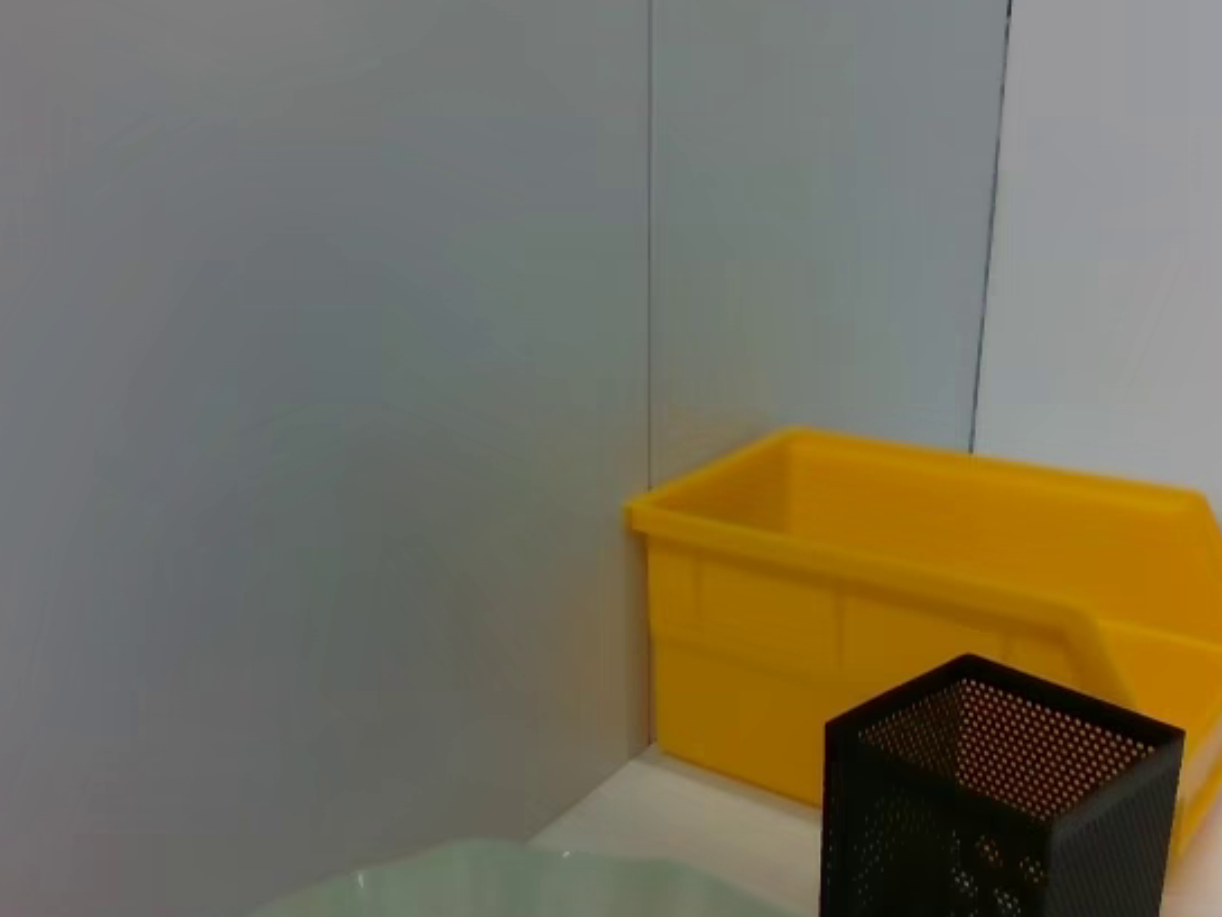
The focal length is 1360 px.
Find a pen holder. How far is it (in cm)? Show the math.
Pixel: (998, 871)
Edge pixels: (821, 833), (1163, 877)
Span in the image = sqrt((1163 - 821)**2 + (877 - 833)**2) = 345 px
Real span ~ 9.6 cm
Depth = focal length * real span / span in the image = 1360 * 9.6 / 345 = 37.8 cm
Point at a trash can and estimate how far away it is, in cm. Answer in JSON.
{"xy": [927, 577], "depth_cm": 48.0}
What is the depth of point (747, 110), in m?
0.58
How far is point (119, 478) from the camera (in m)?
0.35
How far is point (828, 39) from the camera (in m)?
0.64
